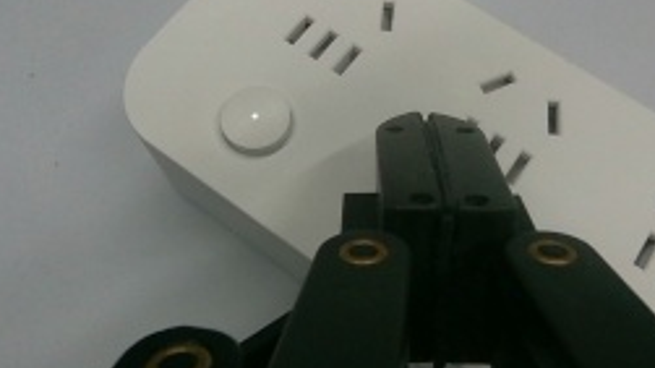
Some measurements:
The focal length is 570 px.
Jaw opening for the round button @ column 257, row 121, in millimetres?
14 mm
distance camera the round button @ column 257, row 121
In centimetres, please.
11.3 cm
